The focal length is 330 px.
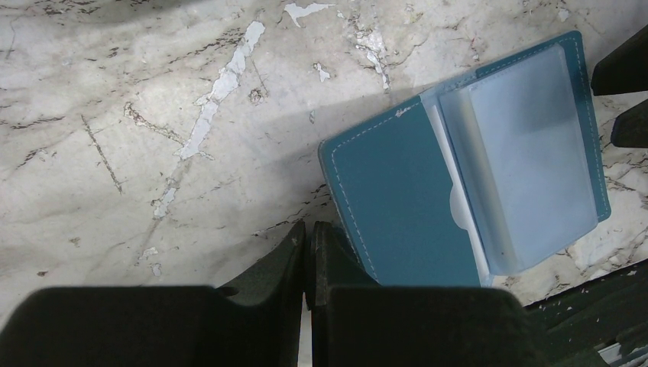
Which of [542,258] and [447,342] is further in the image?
[542,258]

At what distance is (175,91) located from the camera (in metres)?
0.131

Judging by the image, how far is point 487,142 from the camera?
145 mm

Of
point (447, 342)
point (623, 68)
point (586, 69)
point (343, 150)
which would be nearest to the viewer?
point (447, 342)

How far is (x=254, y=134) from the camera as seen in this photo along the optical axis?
14.1 cm

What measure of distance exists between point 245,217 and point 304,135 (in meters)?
0.044

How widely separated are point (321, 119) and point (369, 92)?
0.025 metres

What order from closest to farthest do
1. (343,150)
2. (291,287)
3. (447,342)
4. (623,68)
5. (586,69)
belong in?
(447,342)
(291,287)
(343,150)
(623,68)
(586,69)

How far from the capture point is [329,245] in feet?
0.364

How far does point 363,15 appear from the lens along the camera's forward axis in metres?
0.142

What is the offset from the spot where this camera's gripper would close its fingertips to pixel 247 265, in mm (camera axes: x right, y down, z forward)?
(-28, 17, 1)

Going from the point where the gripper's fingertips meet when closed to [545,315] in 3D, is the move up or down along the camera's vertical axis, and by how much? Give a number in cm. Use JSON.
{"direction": "down", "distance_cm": 5.8}

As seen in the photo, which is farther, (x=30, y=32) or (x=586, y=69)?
(x=586, y=69)

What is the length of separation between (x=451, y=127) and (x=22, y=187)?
175 mm

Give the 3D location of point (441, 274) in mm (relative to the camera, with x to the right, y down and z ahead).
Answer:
(48, 37, 139)

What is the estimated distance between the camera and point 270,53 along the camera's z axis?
13.7 cm

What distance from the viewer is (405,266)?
5.15 inches

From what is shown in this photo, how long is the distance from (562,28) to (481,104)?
0.070 metres

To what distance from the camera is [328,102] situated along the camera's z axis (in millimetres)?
145

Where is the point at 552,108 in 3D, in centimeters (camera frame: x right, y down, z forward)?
(10.5, -3.7, 15.3)

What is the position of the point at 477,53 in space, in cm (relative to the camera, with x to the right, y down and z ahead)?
(7.1, -6.4, 15.6)

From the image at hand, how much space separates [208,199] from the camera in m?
0.141

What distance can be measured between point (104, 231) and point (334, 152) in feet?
0.329

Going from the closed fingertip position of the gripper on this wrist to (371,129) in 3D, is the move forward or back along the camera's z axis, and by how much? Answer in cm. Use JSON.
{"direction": "back", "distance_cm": 2.8}

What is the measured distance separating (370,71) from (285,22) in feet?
0.136

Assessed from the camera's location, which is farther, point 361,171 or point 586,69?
point 586,69

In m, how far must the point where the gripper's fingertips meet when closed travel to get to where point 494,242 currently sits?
0.089
